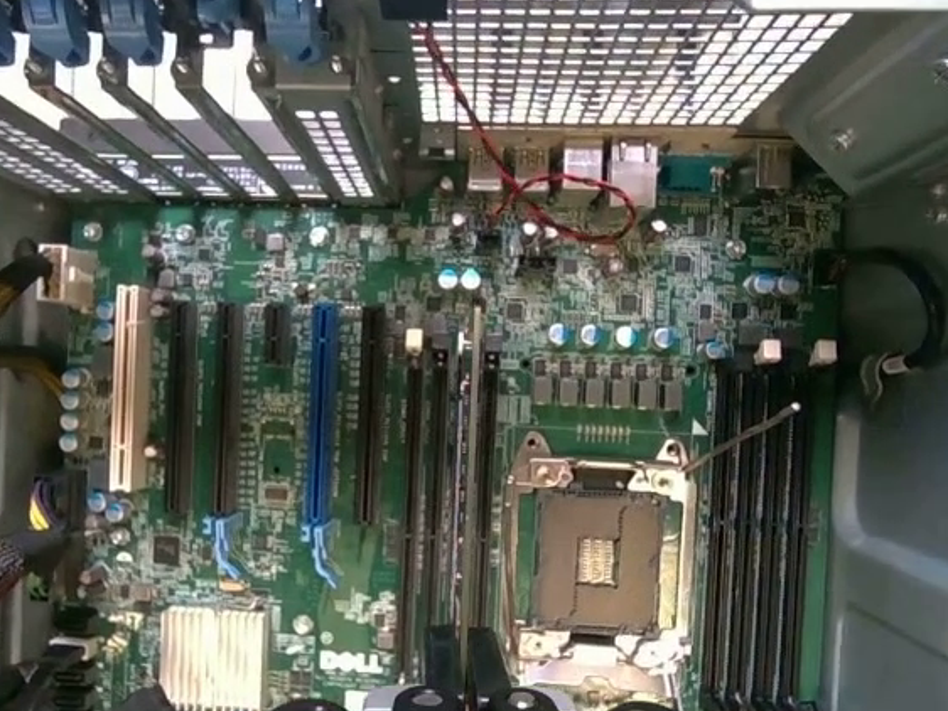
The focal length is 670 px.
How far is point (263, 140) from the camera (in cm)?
21.2
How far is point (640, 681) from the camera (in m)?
0.26
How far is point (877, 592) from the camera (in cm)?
23.5
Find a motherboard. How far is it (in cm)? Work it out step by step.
Pixel: (358, 430)
Edges: (60, 439), (831, 456)
Apparent size = sqrt((831 - 60)**2 + (456 - 439)**2) = 771 px
Physical size ~ 31.8 cm
Depth = focal length * physical size / apparent size = 670 * 31.8 / 771 = 27.6 cm
